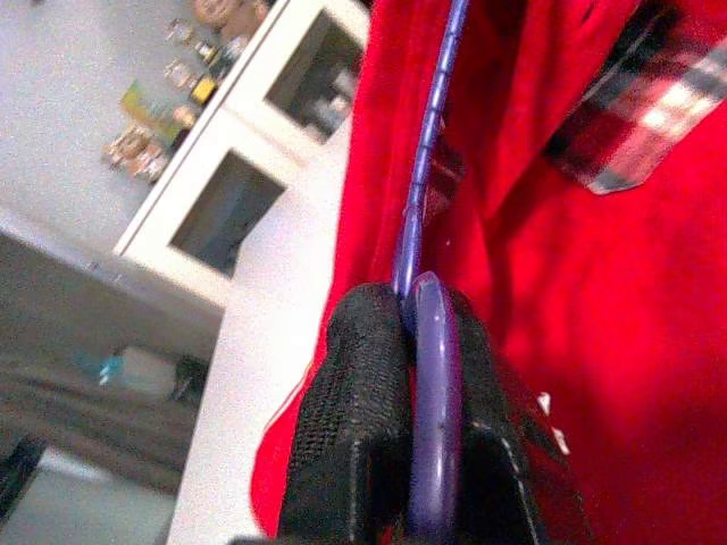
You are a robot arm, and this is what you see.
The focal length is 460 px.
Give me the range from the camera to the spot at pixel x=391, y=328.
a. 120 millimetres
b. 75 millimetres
b.
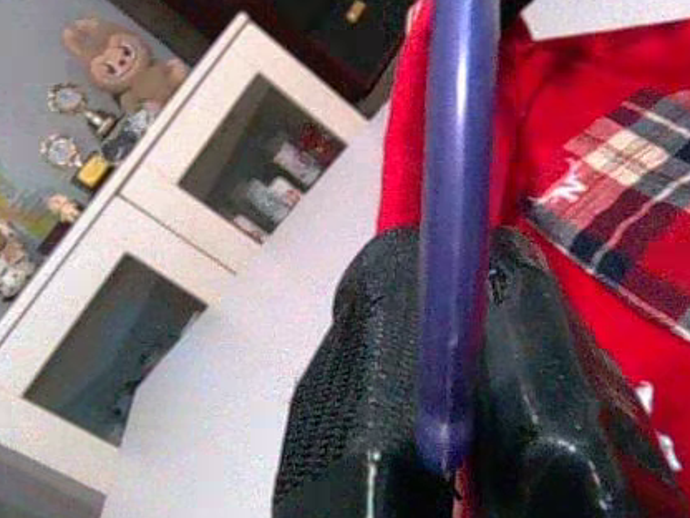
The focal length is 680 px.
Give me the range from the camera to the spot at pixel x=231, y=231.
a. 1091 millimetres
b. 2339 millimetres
a.
